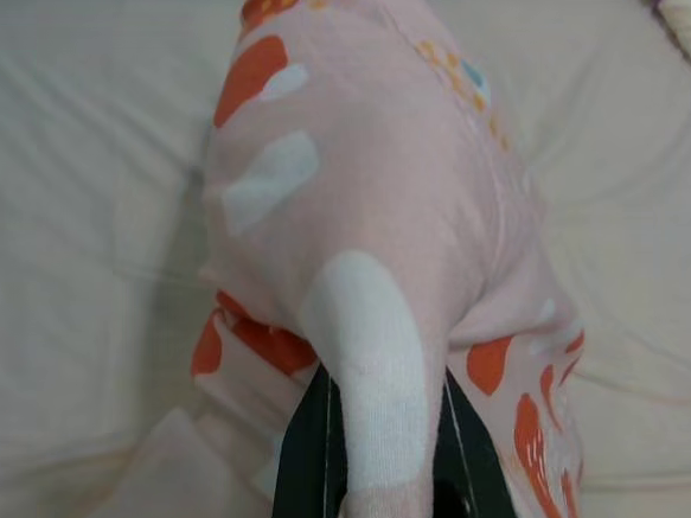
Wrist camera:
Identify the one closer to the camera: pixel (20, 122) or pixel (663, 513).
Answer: pixel (663, 513)
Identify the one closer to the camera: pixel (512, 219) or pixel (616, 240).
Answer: pixel (512, 219)
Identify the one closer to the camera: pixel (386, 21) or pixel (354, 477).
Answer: pixel (354, 477)
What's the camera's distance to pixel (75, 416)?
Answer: 411 mm
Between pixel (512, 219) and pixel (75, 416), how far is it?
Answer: 414 mm
